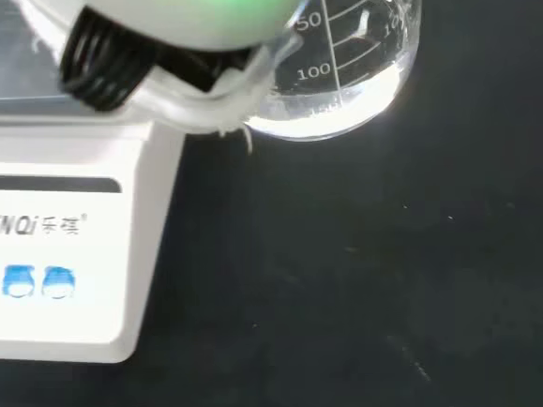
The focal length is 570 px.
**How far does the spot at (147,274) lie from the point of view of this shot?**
25.2 centimeters

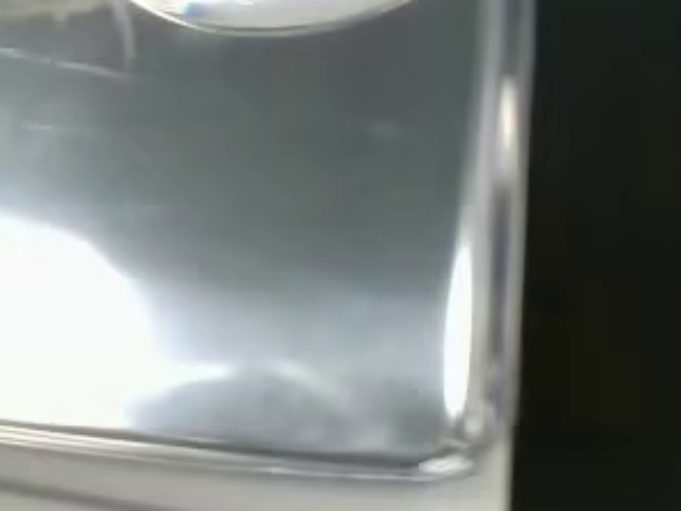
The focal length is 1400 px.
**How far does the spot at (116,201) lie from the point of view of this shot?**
23.0 centimeters

